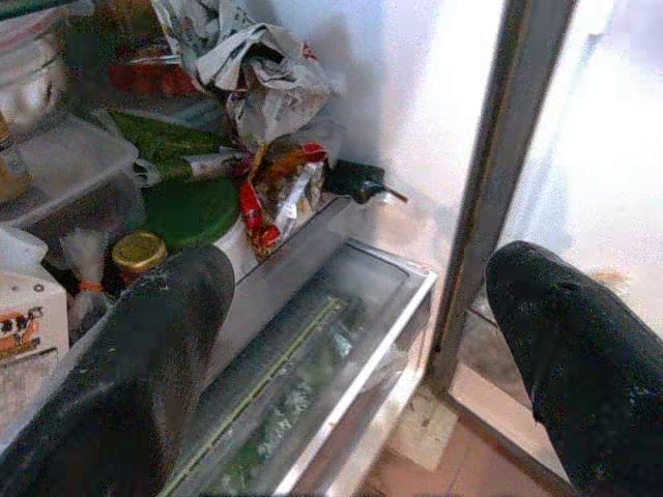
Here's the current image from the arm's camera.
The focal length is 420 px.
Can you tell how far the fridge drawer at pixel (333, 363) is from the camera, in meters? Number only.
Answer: 0.486
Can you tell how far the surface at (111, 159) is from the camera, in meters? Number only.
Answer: 0.326
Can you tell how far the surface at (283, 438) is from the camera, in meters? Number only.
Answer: 0.427
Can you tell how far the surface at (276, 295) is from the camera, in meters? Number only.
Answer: 0.486
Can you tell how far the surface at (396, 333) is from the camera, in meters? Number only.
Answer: 0.501
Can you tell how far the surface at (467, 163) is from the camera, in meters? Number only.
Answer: 0.419
